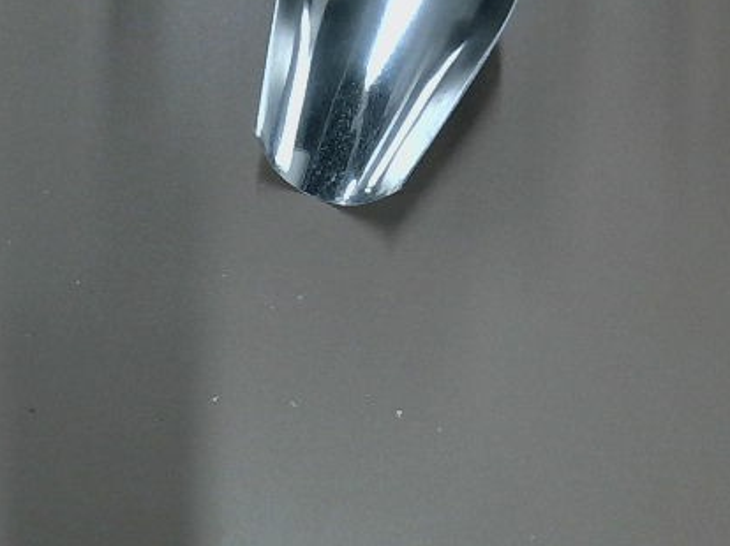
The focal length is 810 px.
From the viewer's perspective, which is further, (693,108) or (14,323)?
(693,108)

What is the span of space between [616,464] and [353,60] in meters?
0.214

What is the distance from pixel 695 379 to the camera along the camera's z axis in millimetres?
379

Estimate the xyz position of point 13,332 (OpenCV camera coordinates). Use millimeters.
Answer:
(-159, 27, 357)

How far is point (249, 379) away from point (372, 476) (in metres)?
0.071

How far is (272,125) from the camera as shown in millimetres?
365

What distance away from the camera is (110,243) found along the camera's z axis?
36.3 centimetres

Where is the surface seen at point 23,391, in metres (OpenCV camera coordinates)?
(-0.154, 0.054, 0.356)

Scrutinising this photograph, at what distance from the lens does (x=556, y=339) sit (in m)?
0.375

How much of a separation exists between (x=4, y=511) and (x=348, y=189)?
213 mm

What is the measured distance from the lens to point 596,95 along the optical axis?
38.3 centimetres

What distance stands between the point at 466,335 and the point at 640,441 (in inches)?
3.61

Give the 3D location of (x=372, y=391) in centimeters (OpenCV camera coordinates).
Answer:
(0.4, 5.4, 36.8)

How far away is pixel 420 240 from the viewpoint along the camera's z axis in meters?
0.374

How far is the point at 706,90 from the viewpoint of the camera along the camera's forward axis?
1.269 ft

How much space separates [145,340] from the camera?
361mm

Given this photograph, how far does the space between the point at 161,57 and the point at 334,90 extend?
81 mm

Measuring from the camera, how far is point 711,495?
1.234ft

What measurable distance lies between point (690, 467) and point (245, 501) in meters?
0.201
